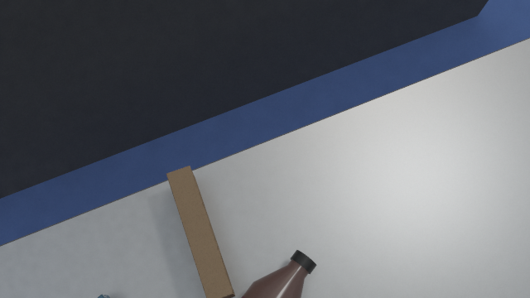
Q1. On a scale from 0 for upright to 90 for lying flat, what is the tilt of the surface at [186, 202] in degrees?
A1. 90

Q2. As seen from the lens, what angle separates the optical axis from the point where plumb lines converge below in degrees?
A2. 17

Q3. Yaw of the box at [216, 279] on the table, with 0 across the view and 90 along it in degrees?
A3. 70

